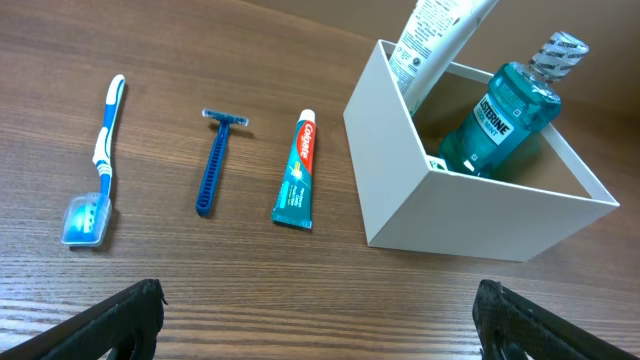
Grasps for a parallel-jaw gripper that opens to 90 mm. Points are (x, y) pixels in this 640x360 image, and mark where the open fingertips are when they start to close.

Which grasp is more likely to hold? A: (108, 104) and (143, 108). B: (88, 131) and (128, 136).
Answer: B

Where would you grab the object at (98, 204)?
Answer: [[82, 148], [128, 151]]

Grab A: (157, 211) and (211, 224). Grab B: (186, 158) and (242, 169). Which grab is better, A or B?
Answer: B

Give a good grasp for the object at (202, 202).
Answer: [[195, 160], [233, 167]]

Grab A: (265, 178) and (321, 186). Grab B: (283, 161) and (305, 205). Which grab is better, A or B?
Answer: A

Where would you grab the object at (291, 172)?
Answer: [[275, 159], [319, 169]]

